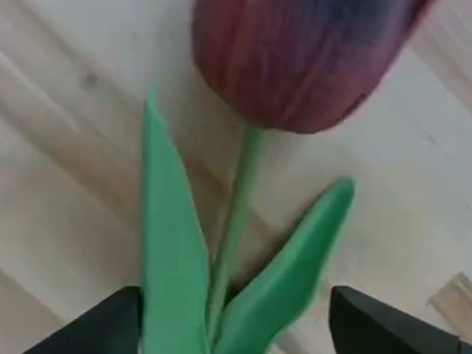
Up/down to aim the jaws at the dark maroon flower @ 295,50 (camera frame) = up
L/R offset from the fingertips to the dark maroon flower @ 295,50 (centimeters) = 0.5 to the right
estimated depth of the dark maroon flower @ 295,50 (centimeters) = 7.6
